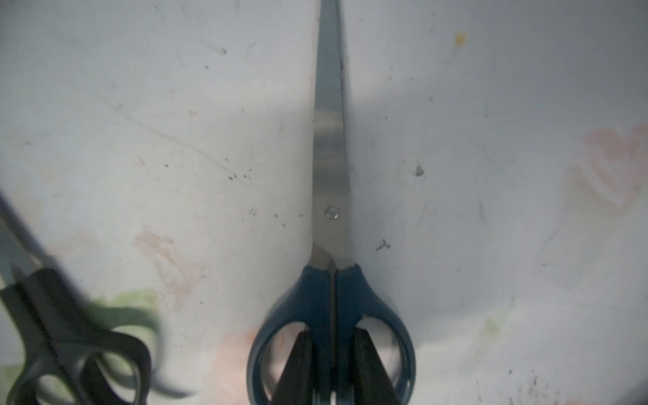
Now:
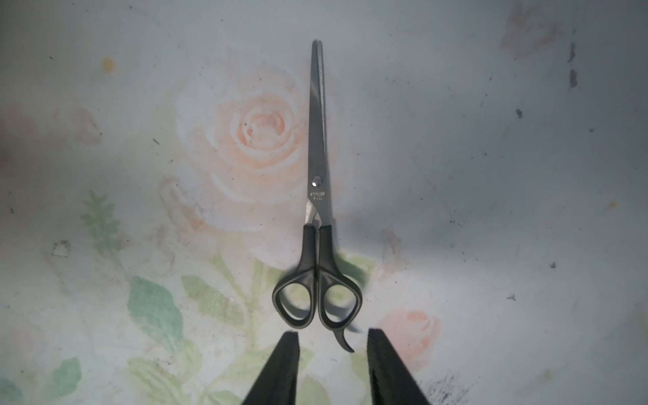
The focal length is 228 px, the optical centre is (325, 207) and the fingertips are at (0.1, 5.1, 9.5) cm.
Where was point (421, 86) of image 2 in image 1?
out of view
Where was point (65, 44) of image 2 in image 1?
out of view
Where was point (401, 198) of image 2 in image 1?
[136, 178]
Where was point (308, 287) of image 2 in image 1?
[57, 373]
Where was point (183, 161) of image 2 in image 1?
out of view
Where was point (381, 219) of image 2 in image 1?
[125, 223]
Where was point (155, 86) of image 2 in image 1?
out of view
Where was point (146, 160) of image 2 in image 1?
out of view
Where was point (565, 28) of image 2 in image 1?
out of view
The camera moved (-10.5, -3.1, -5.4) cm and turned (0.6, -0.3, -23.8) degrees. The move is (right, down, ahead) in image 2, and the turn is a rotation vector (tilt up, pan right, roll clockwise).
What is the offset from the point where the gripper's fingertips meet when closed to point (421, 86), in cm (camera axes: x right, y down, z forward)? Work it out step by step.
Same point in image 1: out of view, so can't triangulate
Estimated depth ~ 12.9 cm
Right of the camera ~ 5.5 cm
Down from the camera ~ -6.4 cm
Offset = (right, down, depth) - fingertips = (5.5, -6.4, 12.9) - (0.1, 5.1, 9.5) = (5.4, -11.5, 3.4) cm
Would closing now pinch that exact spot? no
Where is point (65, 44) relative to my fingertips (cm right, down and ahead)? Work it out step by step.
Same point in image 1: out of view, so can't triangulate
Estimated depth ~ 12.3 cm
Right of the camera ~ -14.1 cm
Down from the camera ~ -8.2 cm
Offset = (right, down, depth) - fingertips = (-14.1, -8.2, 12.3) - (0.1, 5.1, 9.5) = (-14.2, -13.3, 2.8) cm
Would closing now pinch that exact spot? no
